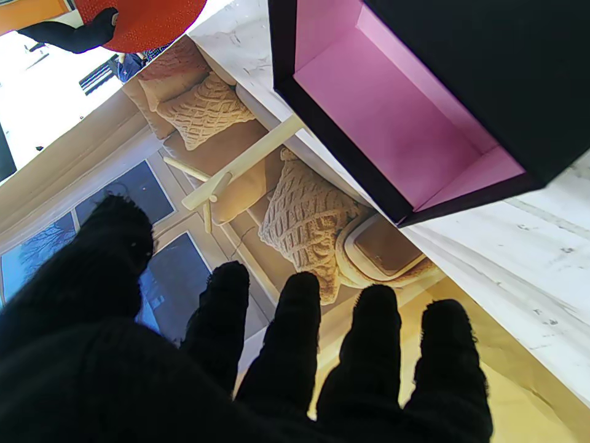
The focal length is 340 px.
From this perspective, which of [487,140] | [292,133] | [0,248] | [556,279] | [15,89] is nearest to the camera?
[487,140]

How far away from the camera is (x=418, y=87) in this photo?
23.2 centimetres

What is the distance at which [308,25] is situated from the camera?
0.195 meters

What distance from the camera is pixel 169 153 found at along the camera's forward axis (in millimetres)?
779

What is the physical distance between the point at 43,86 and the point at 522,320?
481.1 centimetres

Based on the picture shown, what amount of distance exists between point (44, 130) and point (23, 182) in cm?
371.1

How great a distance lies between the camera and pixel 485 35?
10.5 cm

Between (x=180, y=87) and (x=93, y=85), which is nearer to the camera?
(x=180, y=87)

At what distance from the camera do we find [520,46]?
0.104 m

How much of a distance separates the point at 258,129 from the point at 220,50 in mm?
195

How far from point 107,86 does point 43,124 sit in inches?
34.55

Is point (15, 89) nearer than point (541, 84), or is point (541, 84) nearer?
point (541, 84)

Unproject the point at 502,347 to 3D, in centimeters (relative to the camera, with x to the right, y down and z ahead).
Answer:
(26.3, 16.3, 46.3)

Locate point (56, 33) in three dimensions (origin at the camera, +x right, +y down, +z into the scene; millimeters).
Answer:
(-229, -181, 295)

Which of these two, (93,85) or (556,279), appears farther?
(93,85)

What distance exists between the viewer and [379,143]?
227mm

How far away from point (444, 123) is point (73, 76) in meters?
4.693

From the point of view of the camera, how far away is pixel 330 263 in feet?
1.828

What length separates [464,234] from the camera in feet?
1.072

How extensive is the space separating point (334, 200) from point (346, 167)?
393 millimetres

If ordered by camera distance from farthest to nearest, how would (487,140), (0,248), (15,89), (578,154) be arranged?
(15,89), (0,248), (487,140), (578,154)

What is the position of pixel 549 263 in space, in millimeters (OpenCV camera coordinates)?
(176, 29, 257)

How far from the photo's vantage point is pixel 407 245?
550mm
